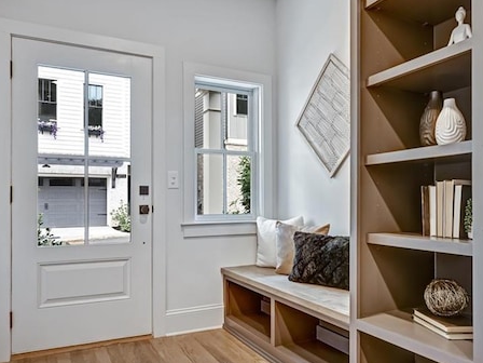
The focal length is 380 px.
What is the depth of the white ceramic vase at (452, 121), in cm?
138.8
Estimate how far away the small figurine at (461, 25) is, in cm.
141.8
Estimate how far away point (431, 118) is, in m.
1.584
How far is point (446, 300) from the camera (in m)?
1.480
